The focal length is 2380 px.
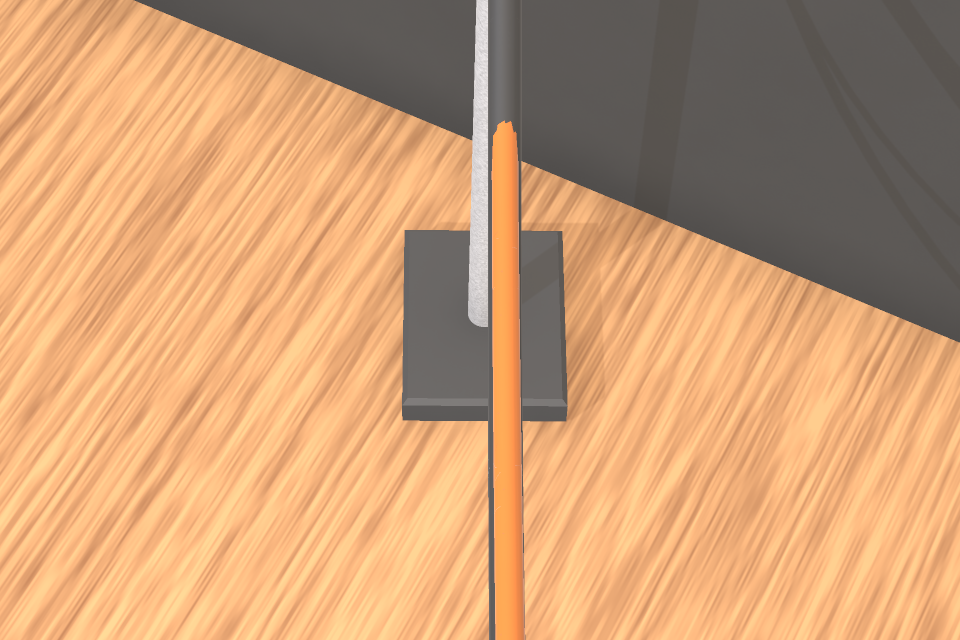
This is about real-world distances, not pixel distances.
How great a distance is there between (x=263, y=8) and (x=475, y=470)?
21.5 centimetres

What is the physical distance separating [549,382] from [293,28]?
189mm

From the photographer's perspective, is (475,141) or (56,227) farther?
(56,227)

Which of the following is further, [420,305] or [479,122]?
[420,305]

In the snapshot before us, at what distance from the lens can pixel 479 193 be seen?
82.3cm

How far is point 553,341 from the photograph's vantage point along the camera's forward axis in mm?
891

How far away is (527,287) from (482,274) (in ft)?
0.142

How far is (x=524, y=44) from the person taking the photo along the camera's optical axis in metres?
0.894

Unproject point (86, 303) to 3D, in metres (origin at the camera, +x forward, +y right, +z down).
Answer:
(0.914, -0.151, -0.006)

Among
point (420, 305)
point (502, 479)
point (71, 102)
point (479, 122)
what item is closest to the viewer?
point (502, 479)

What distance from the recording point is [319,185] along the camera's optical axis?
946 mm

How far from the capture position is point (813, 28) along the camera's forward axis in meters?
0.811

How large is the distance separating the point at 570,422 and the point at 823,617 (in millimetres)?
119

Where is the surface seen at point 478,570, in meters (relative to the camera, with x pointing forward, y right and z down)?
(0.855, -0.001, 0.090)

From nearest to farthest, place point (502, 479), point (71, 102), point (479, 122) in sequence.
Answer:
point (502, 479)
point (479, 122)
point (71, 102)

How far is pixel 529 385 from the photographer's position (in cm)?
88.0

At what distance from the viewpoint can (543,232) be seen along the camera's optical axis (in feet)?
3.010

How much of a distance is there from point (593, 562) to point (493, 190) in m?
0.254

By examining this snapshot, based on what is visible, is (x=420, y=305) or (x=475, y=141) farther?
(x=420, y=305)

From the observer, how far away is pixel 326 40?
0.953 m

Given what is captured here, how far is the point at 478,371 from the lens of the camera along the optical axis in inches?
34.75

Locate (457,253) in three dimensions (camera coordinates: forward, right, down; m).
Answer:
(0.911, -0.009, -0.026)

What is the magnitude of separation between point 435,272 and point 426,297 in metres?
0.012
